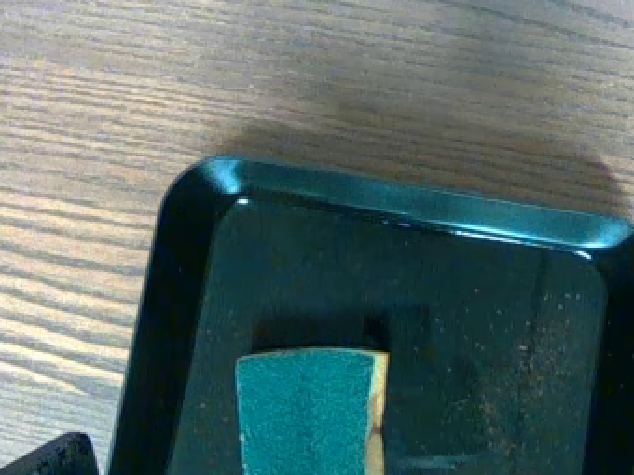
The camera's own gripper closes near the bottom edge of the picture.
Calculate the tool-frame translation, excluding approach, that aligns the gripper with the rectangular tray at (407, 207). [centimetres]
right: 1.7 centimeters, down: 2.0 centimeters
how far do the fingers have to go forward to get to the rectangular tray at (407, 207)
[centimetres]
16.1 centimeters
